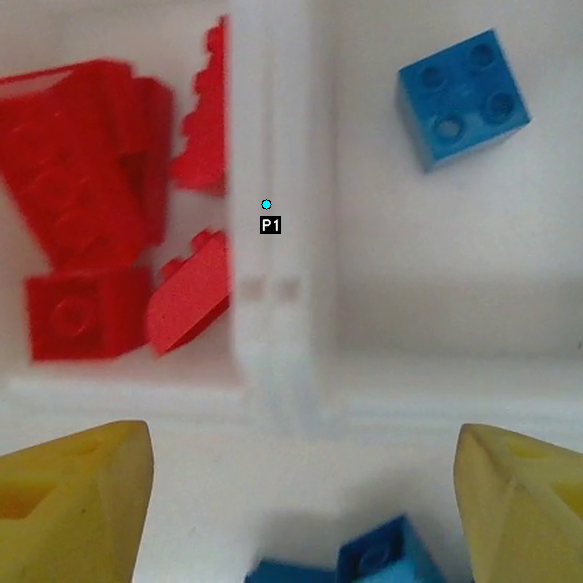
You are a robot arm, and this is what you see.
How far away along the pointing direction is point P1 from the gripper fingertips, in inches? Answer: 2.4
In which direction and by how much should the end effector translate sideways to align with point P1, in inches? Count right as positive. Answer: -0.4
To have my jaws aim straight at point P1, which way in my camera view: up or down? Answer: up
